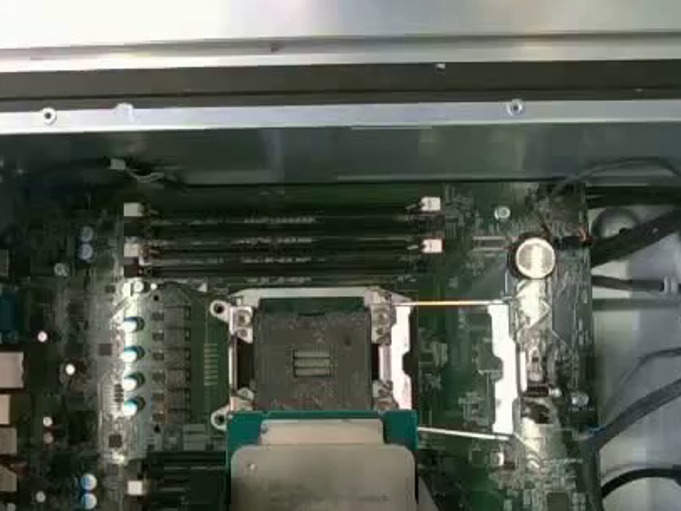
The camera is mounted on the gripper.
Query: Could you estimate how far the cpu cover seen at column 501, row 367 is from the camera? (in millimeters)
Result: Roughly 338 mm from the viewpoint.
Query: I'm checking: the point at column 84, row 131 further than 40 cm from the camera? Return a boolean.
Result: False
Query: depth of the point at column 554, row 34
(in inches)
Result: It's about 15 in away.
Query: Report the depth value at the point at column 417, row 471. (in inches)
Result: That's 6 in.
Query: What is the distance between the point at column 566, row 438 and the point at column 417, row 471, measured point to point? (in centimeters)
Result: They're about 21 cm apart.
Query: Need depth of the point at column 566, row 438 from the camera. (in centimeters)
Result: Looks like 34 cm.
